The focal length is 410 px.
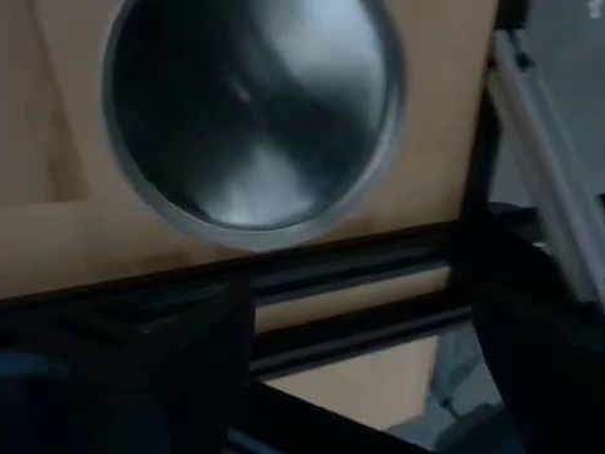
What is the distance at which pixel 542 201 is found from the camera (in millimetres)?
190

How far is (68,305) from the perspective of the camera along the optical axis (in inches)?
7.63

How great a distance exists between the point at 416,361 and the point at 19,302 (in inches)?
9.60

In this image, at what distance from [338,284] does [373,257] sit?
0.026 m

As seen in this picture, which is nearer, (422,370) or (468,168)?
(468,168)

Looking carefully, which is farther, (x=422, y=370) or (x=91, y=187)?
(x=422, y=370)

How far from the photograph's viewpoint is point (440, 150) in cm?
23.1

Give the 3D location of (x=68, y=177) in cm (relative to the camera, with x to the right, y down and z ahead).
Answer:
(-9.8, -2.1, 17.9)

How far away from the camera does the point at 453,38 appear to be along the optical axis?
0.664ft

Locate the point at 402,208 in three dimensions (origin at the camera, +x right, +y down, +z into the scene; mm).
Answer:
(60, -11, 240)

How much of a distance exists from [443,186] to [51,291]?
21.5cm

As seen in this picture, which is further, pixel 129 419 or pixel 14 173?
pixel 14 173

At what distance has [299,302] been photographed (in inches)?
9.48

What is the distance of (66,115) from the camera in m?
0.169

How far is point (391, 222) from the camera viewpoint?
24.2 cm

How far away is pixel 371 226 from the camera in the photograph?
239 mm

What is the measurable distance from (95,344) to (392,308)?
170 millimetres

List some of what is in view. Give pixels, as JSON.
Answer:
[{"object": "corner can", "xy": [252, 120]}]
